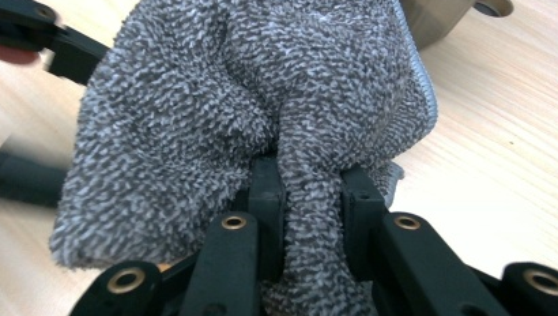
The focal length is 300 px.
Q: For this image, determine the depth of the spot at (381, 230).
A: Depth: 6.9 cm.
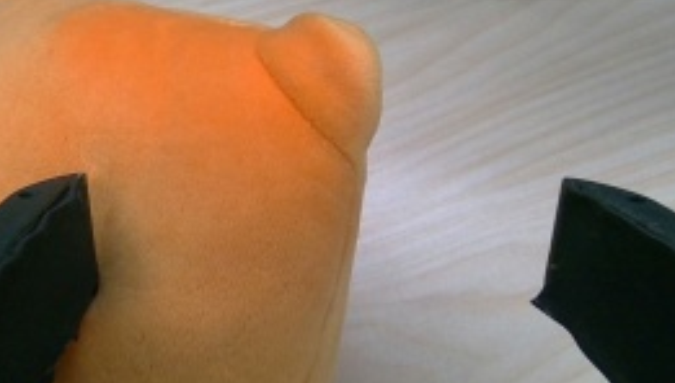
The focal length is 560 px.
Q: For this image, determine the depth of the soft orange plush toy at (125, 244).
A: Depth: 9.5 cm.
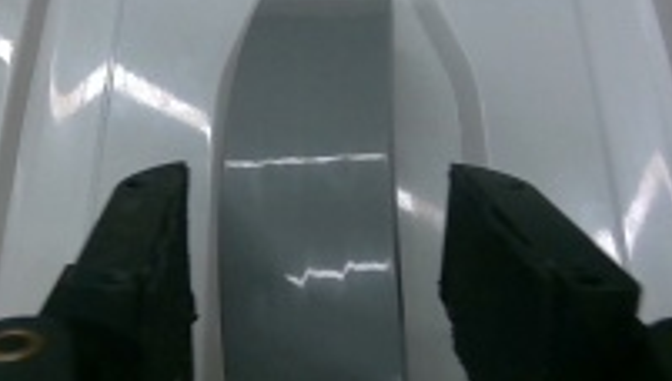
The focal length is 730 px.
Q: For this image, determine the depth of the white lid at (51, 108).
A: Depth: 15.5 cm.
